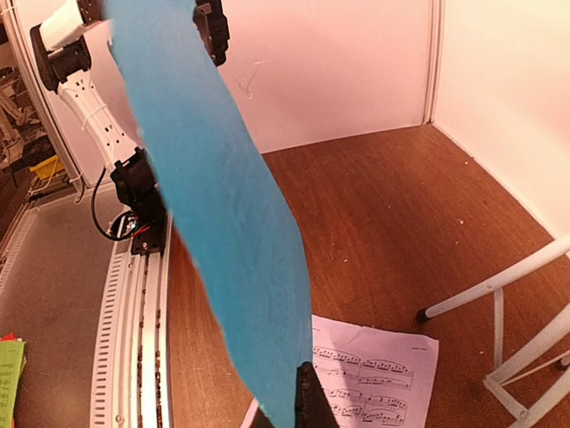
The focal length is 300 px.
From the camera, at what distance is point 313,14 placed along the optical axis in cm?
58.4

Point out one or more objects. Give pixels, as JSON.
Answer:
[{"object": "sheet", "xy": [222, 223]}]

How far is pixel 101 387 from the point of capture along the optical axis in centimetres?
32.5

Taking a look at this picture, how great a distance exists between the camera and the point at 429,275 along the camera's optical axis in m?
0.427

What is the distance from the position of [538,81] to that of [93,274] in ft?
3.081

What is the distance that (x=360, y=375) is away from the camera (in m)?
0.331

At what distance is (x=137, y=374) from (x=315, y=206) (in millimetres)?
420

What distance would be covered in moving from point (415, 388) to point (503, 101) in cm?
59.8

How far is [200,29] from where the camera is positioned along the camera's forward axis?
19.7 centimetres

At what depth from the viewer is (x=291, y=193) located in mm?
605

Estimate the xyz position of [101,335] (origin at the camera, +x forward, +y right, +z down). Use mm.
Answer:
(389, -299, 196)

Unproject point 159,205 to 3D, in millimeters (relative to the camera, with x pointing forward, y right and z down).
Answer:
(563, -257, -13)

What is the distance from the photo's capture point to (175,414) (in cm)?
30.7

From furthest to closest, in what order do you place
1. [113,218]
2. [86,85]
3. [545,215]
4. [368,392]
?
[113,218] > [545,215] > [86,85] > [368,392]

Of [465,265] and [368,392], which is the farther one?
[465,265]

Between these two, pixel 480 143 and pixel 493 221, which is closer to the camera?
pixel 493 221

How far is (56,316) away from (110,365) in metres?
0.178

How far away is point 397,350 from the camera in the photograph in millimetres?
345
